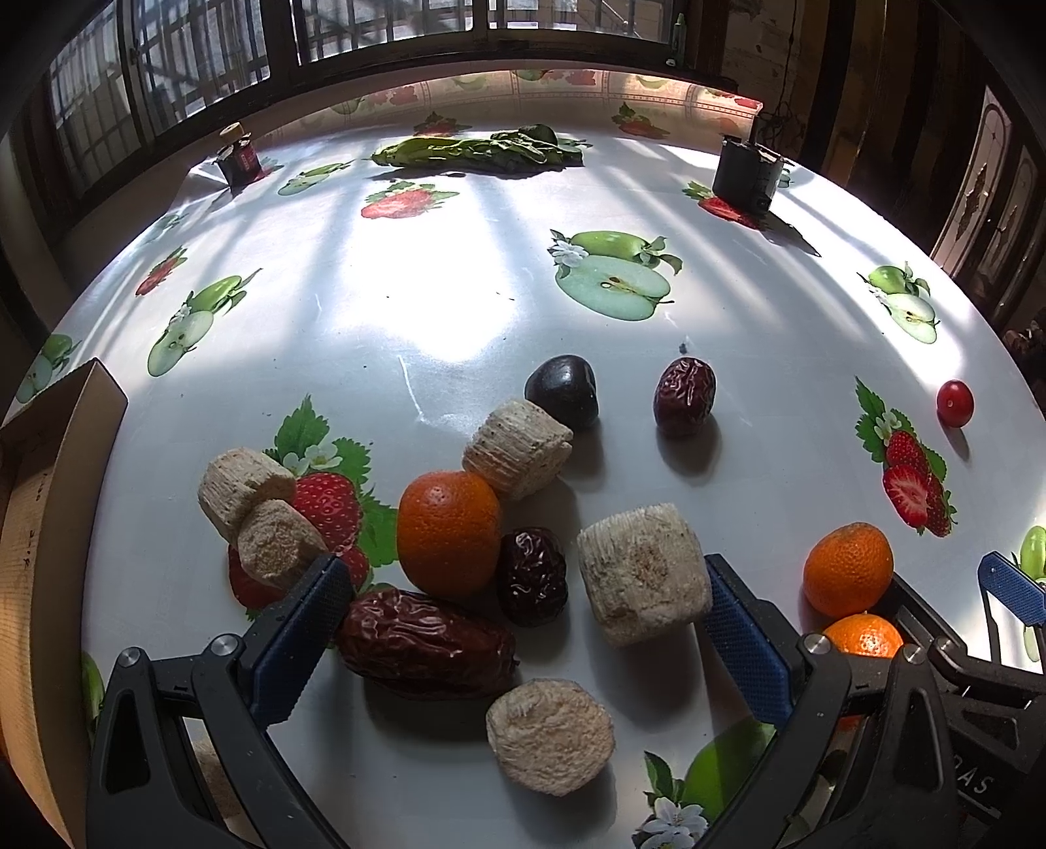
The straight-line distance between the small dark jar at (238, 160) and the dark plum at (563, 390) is 590 mm.
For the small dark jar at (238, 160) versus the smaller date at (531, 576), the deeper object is the small dark jar.
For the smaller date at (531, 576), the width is 18 mm.
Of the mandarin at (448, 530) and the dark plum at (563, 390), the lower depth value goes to the mandarin.
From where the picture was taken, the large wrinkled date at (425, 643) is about 79 mm away.
